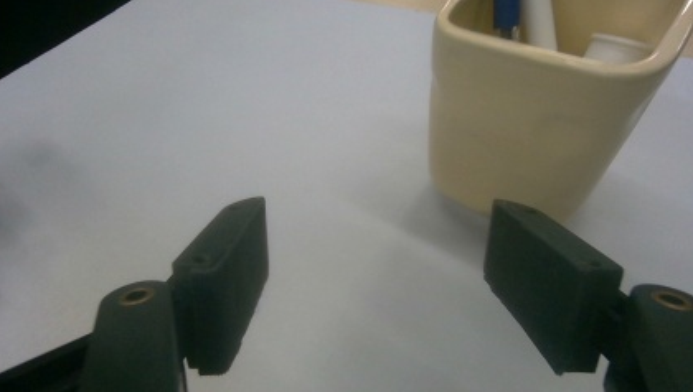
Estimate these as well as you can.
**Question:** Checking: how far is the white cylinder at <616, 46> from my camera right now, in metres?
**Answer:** 0.167 m

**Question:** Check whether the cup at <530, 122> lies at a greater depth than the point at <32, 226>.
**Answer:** Nope

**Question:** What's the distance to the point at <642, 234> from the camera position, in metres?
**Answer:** 0.194 m

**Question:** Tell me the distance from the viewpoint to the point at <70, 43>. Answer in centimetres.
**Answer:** 44.2 cm

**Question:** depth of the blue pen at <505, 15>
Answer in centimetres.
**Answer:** 16.3 cm

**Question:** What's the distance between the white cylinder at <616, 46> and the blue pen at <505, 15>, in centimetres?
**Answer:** 5.5 cm

